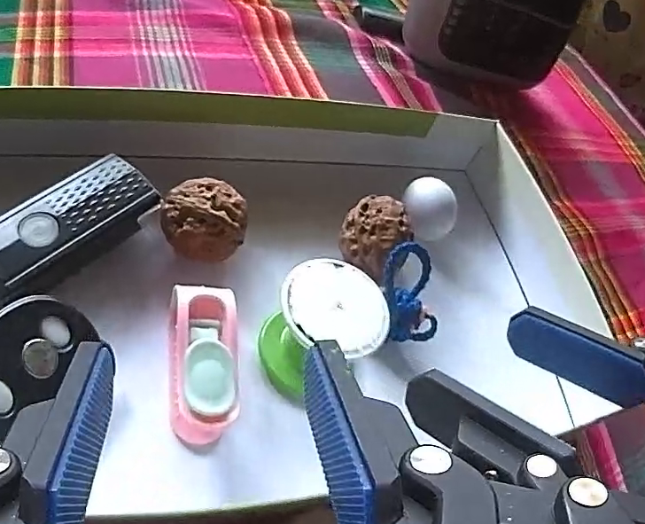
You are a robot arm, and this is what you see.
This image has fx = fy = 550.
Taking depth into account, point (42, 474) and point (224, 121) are 6 inches apart.
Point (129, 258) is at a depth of 7 inches.
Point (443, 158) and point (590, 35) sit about 25 inches from each other.
